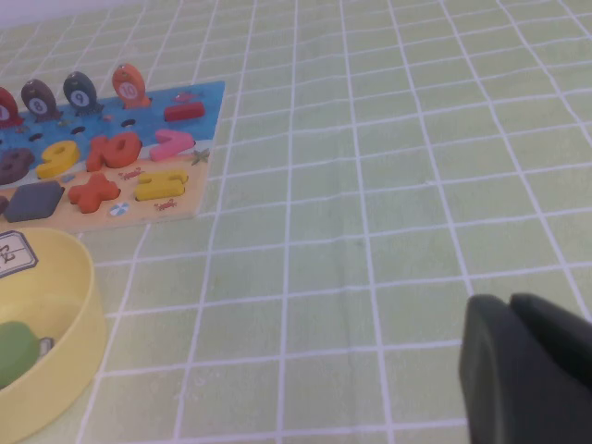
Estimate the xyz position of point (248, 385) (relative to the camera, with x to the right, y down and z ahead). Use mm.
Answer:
(-20, 79, 281)

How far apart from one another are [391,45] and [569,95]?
0.17 metres

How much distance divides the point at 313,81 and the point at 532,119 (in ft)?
0.63

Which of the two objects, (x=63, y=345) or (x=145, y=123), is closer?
(x=63, y=345)

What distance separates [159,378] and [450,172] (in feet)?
0.72

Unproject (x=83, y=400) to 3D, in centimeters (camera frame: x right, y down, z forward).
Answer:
(-10.7, 9.0, 29.6)

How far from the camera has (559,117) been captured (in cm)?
38.3

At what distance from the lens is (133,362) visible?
0.31m

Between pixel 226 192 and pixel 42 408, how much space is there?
18.7cm

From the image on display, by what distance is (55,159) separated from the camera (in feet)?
1.54

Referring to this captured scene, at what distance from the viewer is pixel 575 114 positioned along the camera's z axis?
38.2 cm

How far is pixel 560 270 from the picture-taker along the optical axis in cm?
28.8

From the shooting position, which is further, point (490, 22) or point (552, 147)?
point (490, 22)

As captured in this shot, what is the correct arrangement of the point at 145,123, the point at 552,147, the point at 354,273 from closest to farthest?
the point at 354,273 → the point at 552,147 → the point at 145,123

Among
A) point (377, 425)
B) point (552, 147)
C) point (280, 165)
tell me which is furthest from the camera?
point (280, 165)

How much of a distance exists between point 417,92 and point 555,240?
0.19 metres

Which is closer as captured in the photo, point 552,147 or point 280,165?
point 552,147

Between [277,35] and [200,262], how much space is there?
32.6 cm

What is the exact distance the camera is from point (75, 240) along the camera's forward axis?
335mm

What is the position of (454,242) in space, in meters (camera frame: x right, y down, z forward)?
(0.095, 0.008, 0.320)

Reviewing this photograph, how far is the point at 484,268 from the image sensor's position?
301mm

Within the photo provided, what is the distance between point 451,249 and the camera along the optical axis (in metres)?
0.32

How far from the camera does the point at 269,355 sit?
0.29 m
